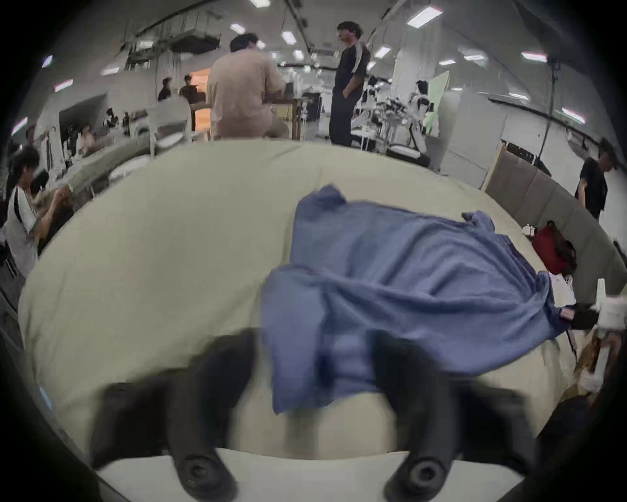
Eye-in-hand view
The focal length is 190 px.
* **the point at <458, 173> depth from viewpoint (cm):** 239
* **the point at <389, 229> depth (cm):** 30
* **viewer distance to the point at <336, 157> (cm):** 65
* **farther of the point at <419, 108> and the point at <295, 159>:** point at <419, 108>
